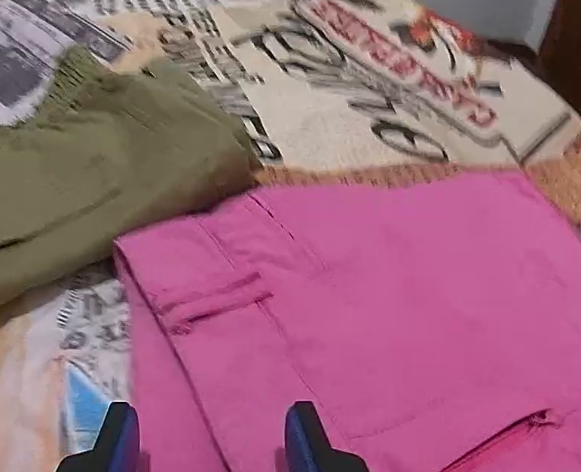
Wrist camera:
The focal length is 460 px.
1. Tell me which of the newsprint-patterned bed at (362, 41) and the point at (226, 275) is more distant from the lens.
newsprint-patterned bed at (362, 41)
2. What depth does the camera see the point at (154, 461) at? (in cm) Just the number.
13.8
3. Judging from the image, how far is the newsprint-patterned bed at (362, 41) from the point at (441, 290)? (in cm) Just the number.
36.2
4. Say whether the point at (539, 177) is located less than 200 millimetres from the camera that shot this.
No.
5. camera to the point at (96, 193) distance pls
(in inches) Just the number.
9.8
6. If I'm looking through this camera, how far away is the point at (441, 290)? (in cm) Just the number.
23.1
